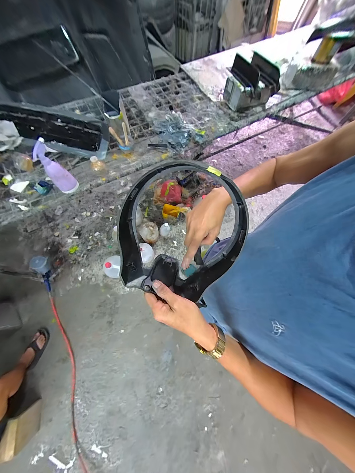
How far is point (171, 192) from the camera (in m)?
1.478
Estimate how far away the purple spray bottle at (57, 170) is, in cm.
65.6
